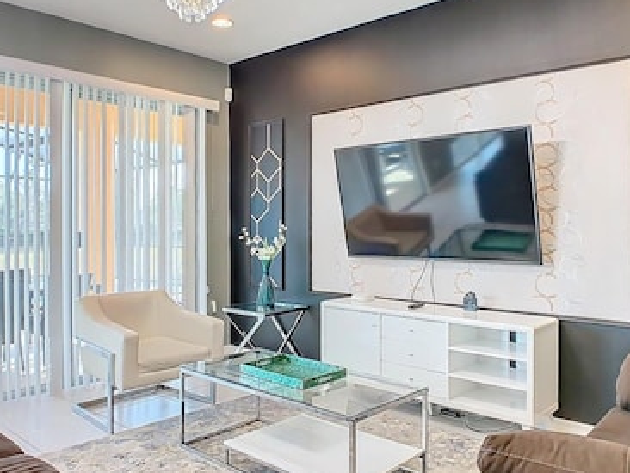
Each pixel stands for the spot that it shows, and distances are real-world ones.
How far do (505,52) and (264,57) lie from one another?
2261 millimetres

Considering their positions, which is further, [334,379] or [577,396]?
[577,396]

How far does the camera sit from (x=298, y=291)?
4826 mm

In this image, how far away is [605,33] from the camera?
325 centimetres

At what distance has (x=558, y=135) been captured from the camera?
3.43 meters

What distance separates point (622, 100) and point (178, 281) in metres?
3.62

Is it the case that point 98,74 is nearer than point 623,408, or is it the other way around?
point 623,408

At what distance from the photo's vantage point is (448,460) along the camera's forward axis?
9.73 feet

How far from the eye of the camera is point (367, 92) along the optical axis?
433 cm

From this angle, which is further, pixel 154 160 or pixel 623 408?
pixel 154 160

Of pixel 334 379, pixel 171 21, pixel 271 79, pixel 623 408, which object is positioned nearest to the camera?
pixel 623 408

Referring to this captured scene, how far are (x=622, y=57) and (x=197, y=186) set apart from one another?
3431 mm

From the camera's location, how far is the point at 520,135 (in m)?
3.30

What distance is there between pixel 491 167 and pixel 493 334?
1.09m

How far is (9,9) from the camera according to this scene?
12.4 feet

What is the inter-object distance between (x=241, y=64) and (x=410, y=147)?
222 centimetres

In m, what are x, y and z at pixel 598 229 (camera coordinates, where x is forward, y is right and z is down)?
(3.29, 1.65, -0.04)

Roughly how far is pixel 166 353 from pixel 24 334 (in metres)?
1.18

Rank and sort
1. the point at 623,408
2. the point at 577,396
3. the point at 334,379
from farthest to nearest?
the point at 577,396, the point at 334,379, the point at 623,408

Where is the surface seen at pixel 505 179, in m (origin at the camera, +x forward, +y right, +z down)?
(3.43, 1.16, -0.35)

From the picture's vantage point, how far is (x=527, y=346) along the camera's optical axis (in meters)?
3.17

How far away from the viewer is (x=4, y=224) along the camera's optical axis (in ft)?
12.3

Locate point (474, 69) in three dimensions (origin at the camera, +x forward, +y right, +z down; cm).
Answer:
(376, 107, -113)
